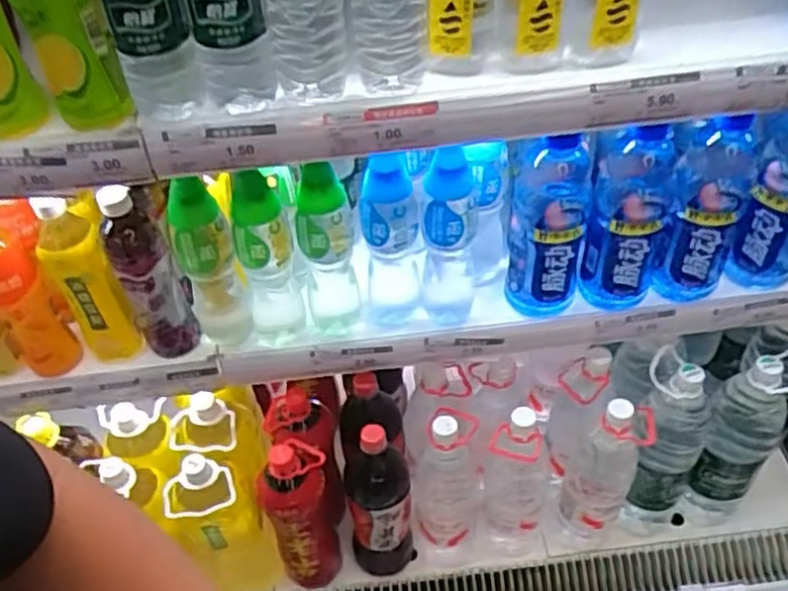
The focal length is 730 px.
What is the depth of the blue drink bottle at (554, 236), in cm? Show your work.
Edges: (554, 136), (542, 317)
Real size ≈ 21.1 cm
Size in the image = sqrt((554 - 542)^2 + (317 - 136)^2) = 181 px
Depth = focal length * real size / size in the image = 730 * 21.1 / 181 = 85.1 cm
